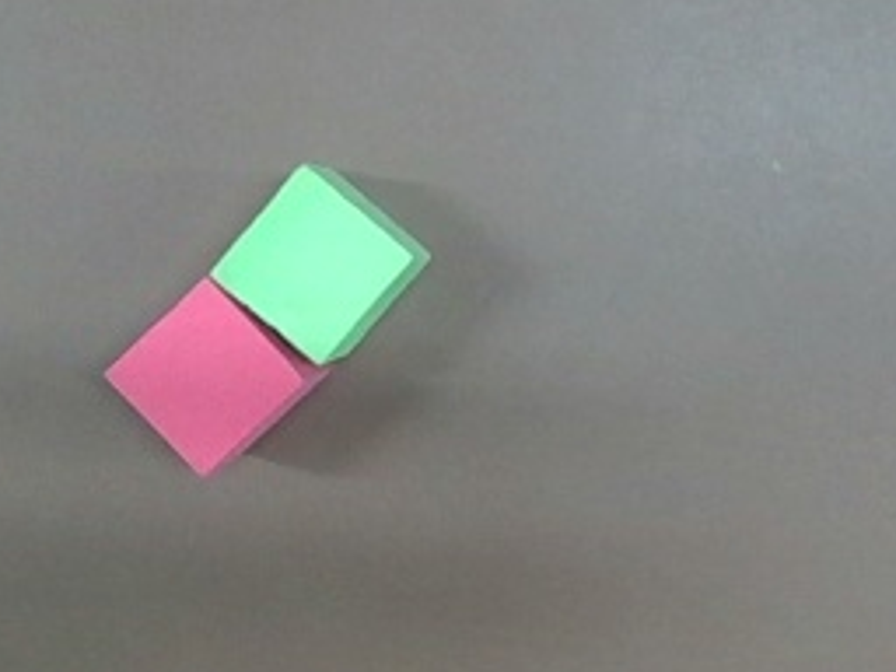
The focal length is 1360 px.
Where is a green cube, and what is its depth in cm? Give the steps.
Pixel: (323, 264)
Edge pixels: (269, 323), (372, 203)
Span in pixels = sqrt((372 - 269)^2 + (323 - 203)^2) = 158 px
Physical span: about 6.4 cm
Distance from the camera = focal length * physical span / span in pixels = 1360 * 6.4 / 158 = 55.1 cm
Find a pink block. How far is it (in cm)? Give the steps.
Pixel: (208, 376)
Edge pixels: (160, 319), (269, 428)
Span in pixels = sqrt((269 - 160)^2 + (428 - 319)^2) = 154 px
Physical span: about 6.2 cm
Distance from the camera = focal length * physical span / span in pixels = 1360 * 6.2 / 154 = 54.8 cm
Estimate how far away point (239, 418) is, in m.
0.551
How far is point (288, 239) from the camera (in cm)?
54.4
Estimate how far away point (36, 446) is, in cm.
61.5
